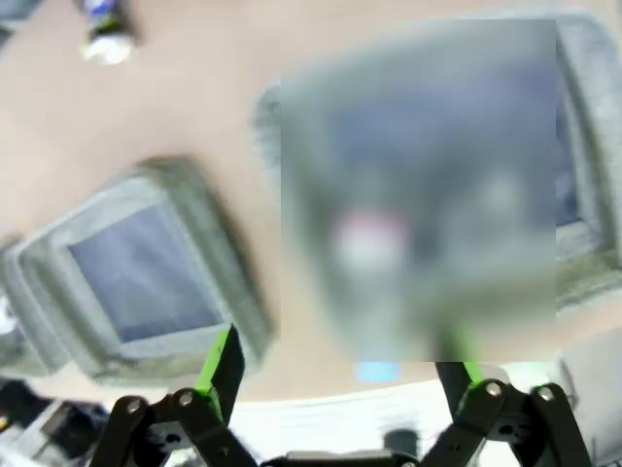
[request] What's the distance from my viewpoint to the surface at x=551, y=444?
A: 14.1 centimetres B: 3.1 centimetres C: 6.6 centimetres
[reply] C
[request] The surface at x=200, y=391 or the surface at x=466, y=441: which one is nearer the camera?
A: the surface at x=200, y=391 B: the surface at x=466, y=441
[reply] B
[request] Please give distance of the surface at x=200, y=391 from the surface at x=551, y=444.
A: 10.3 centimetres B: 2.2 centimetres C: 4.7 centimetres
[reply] A
